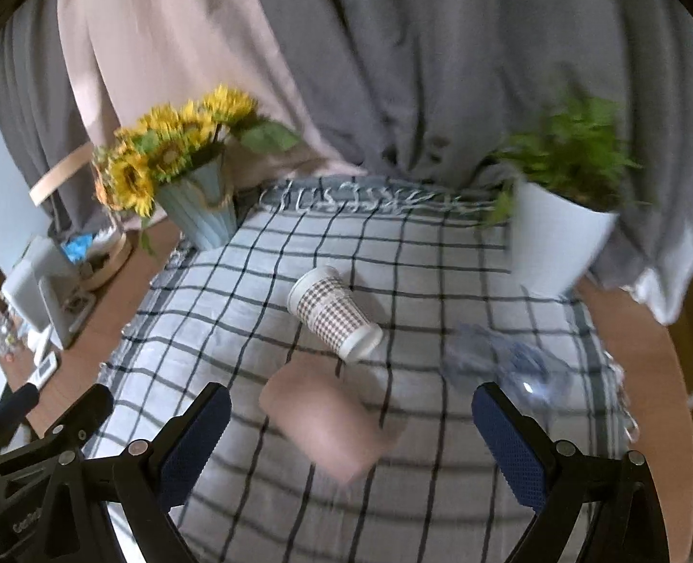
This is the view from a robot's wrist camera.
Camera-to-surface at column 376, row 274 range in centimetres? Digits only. 40.3
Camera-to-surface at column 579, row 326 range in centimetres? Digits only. 29.4
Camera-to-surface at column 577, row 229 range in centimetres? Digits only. 24.4
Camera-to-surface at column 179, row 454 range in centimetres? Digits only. 6.7
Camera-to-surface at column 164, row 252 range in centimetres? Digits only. 52.9
